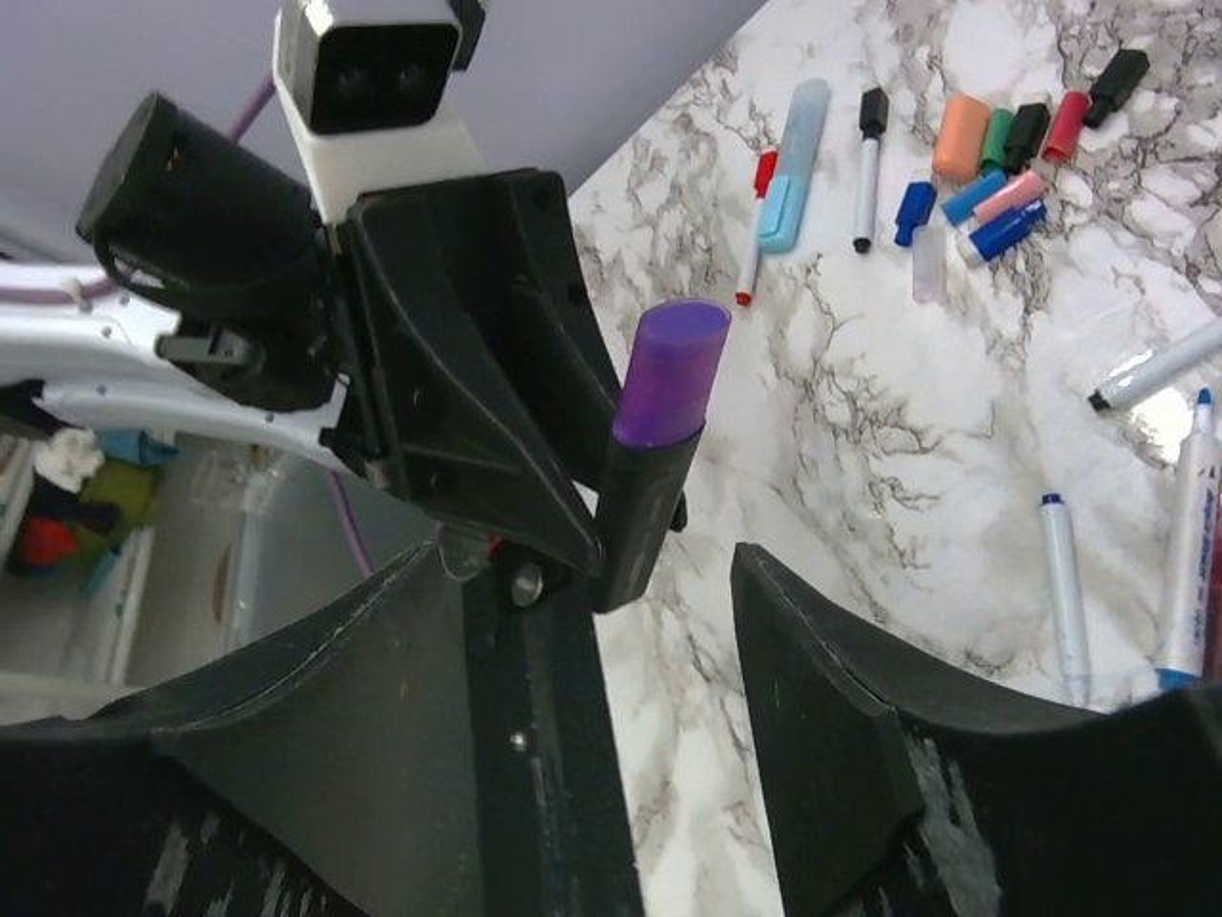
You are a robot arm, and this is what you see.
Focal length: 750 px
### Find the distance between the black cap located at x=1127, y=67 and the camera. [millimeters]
332 millimeters.

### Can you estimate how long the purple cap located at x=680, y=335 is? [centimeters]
3.6 centimeters.

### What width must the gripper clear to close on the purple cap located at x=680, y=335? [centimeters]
2.0 centimeters.

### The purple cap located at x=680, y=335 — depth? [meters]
0.167 meters.

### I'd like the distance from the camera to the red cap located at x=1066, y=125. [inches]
13.6 inches.

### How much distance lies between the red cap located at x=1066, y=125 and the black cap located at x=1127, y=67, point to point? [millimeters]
30 millimeters.

